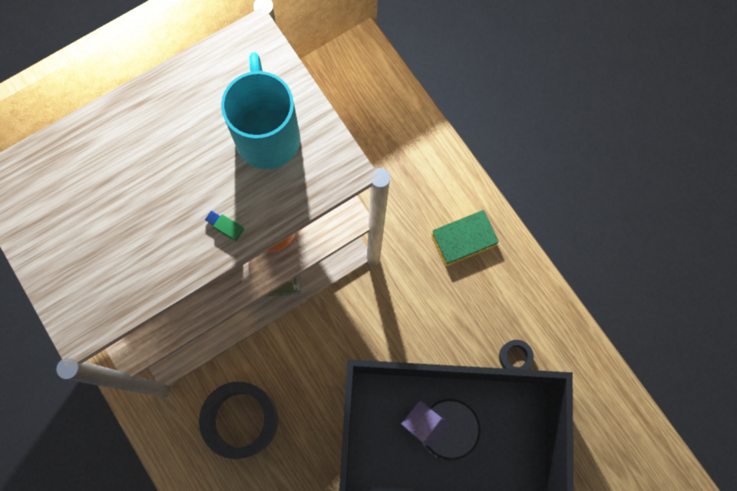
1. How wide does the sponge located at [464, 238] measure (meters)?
0.058 m.
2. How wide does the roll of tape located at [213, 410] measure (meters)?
0.109 m.
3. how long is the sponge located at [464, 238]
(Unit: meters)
0.089 m.
